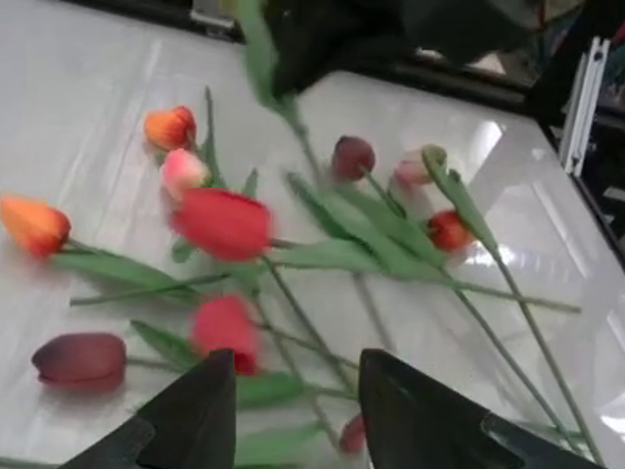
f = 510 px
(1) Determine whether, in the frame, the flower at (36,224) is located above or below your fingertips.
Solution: Above
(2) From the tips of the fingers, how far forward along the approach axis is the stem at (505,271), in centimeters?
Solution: 30.0 centimeters
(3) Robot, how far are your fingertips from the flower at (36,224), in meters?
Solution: 0.246 meters
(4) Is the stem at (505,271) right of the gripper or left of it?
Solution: Right
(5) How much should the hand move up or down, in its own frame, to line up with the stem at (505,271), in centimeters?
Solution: Down by 7.5 centimeters
